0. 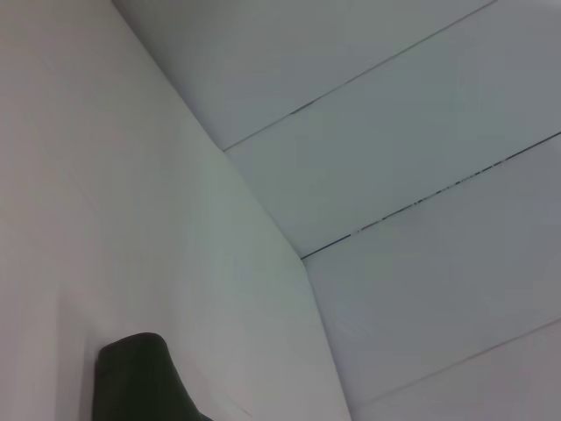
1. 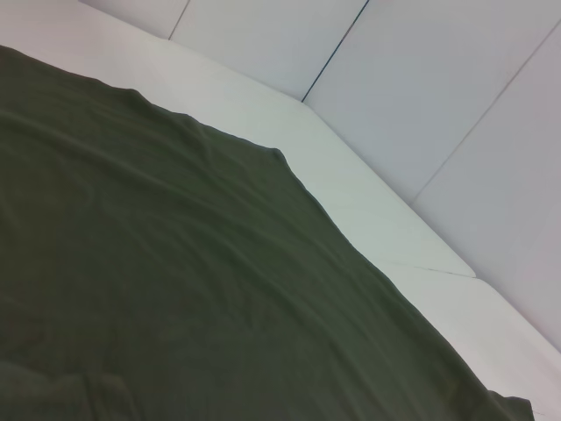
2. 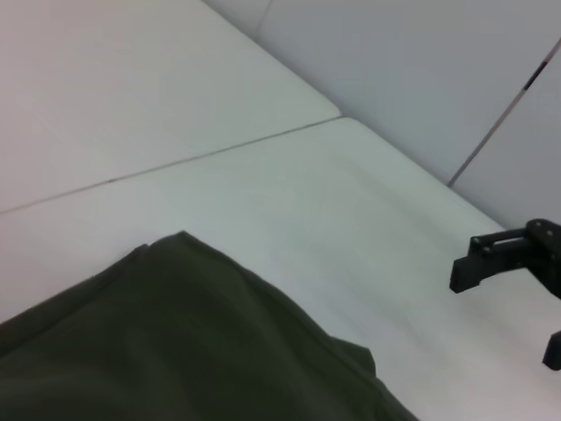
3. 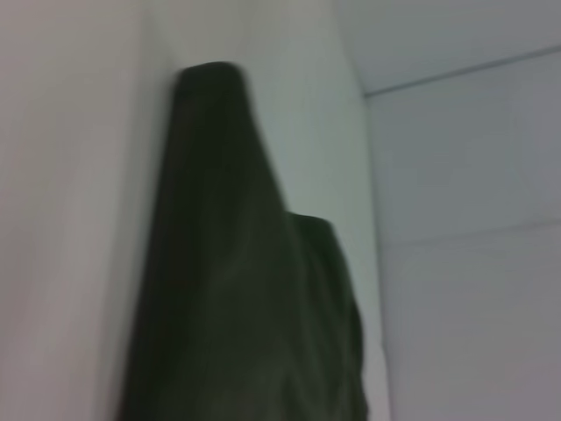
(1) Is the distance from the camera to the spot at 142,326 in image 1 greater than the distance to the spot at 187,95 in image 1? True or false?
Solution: False.
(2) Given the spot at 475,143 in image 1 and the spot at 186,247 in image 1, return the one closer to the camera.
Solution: spot at 186,247 in image 1
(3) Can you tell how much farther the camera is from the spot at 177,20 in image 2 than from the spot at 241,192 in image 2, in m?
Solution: 0.263
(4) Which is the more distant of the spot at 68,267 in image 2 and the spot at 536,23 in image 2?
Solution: spot at 536,23 in image 2
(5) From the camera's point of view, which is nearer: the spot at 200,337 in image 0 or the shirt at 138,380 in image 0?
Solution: shirt at 138,380 in image 0
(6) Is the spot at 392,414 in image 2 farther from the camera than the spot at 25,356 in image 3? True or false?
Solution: True.
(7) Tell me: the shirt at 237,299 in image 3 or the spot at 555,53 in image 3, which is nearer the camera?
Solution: shirt at 237,299 in image 3
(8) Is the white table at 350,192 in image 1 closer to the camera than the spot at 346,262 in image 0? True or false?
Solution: True.
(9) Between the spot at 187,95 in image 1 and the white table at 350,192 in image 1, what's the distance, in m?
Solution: 0.297
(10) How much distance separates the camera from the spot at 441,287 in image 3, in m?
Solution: 0.930
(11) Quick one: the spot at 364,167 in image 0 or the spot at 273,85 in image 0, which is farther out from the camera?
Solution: spot at 364,167 in image 0
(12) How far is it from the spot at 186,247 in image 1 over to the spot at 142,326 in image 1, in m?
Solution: 0.112
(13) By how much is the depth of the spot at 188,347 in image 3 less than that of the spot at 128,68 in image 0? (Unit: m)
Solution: 0.480
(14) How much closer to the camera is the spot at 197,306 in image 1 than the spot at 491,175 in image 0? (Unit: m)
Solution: 0.763
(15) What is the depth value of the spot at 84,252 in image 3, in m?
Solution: 0.235
